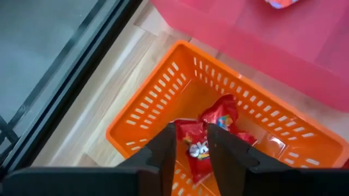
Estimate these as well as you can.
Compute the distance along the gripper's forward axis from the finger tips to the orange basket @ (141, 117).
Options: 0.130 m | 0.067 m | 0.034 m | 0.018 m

0.067 m

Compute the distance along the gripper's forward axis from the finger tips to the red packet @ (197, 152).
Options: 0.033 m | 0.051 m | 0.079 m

0.051 m

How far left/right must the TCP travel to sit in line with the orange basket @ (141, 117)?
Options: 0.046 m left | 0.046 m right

0.046 m left

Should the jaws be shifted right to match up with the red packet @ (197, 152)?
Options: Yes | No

Yes

